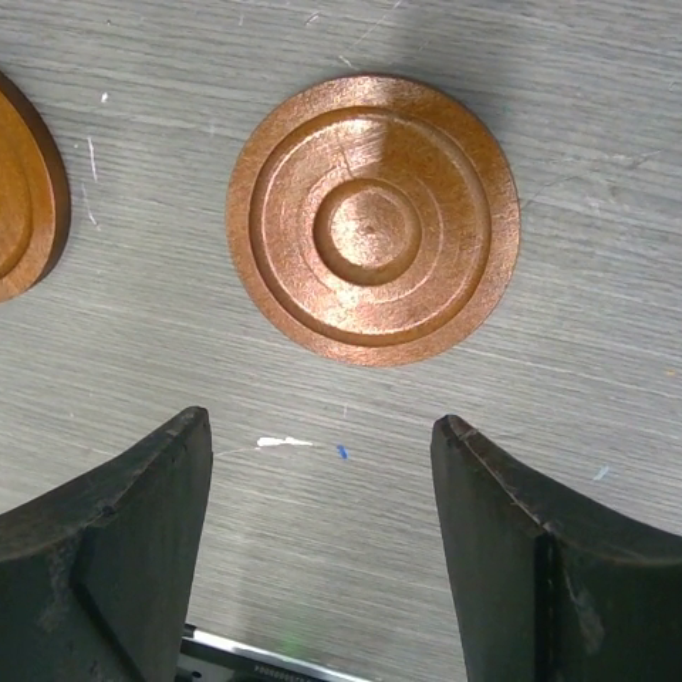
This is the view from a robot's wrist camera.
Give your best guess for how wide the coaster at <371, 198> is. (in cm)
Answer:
10.7 cm
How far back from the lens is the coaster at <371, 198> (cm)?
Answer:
22.6 cm
